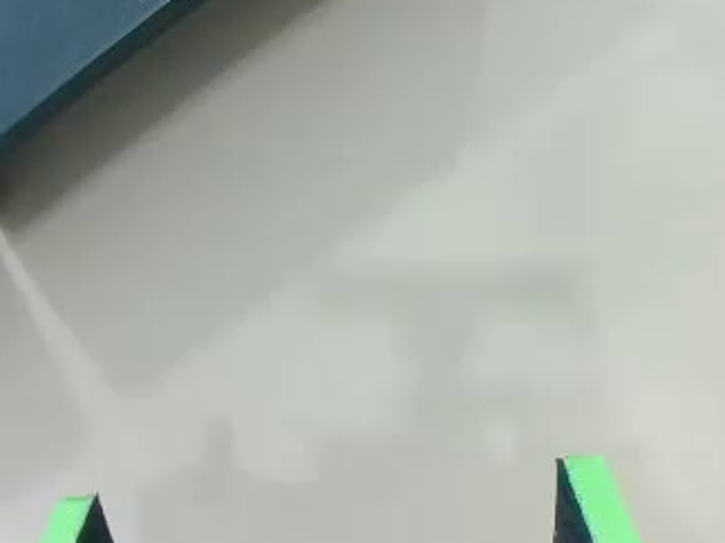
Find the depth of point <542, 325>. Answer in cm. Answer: 24.2
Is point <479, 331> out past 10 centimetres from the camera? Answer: Yes.
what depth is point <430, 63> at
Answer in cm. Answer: 25.3
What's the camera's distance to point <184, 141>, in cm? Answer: 25.9
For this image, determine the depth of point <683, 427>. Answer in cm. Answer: 23.5
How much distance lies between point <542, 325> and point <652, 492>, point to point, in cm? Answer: 6.3
